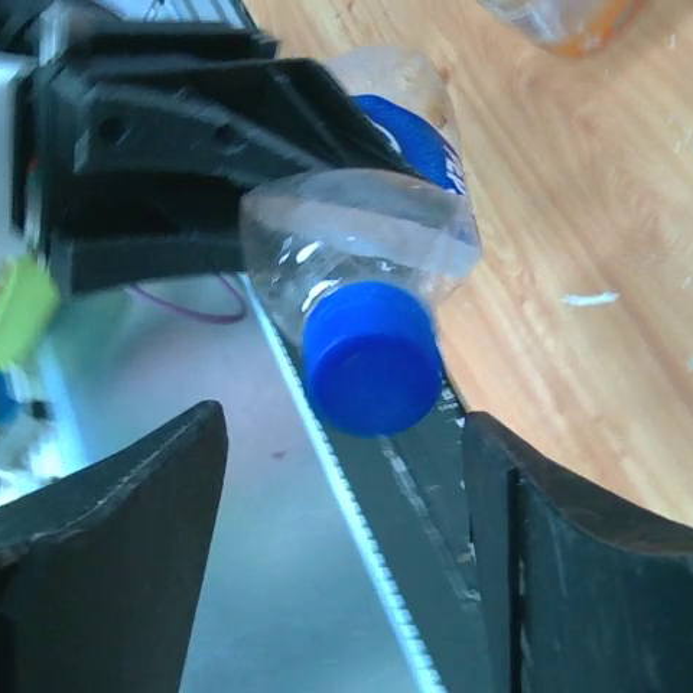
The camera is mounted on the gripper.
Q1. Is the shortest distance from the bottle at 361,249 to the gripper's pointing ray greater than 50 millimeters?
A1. no

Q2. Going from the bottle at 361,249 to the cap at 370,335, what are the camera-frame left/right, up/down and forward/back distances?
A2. right 2 millimeters, then down 22 millimeters, then back 32 millimeters

